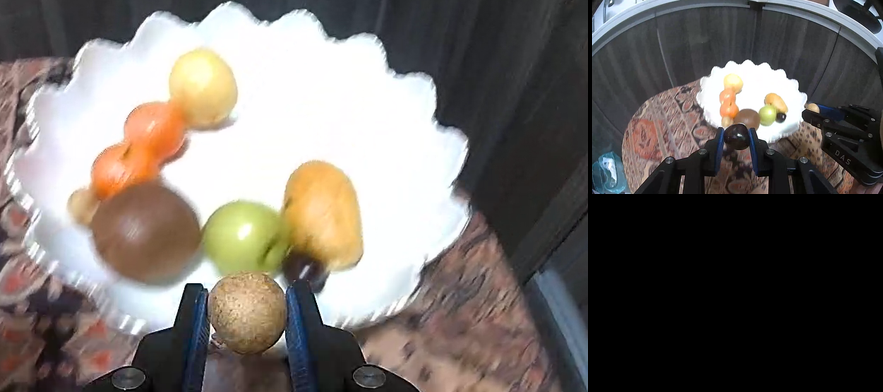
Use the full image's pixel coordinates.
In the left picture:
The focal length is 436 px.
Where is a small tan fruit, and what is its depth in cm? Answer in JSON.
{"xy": [246, 313], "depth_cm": 10.9}
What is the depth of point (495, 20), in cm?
33.9
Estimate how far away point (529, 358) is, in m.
0.22
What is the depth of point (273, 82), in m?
0.35
